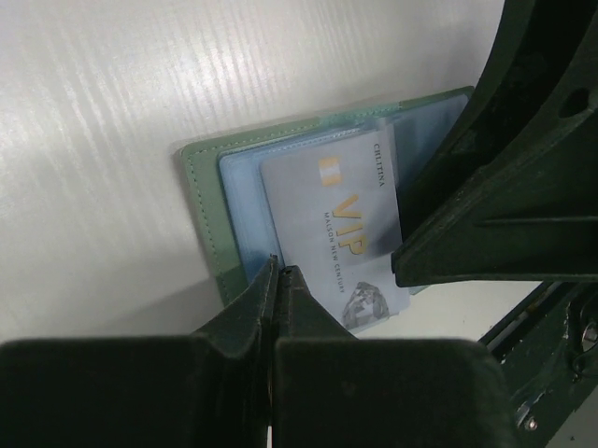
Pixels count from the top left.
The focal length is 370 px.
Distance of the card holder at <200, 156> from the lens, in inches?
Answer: That's 5.4 in.
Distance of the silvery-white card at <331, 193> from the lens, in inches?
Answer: That's 5.9 in.
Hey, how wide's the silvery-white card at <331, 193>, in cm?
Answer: Somewhere near 5.3 cm.
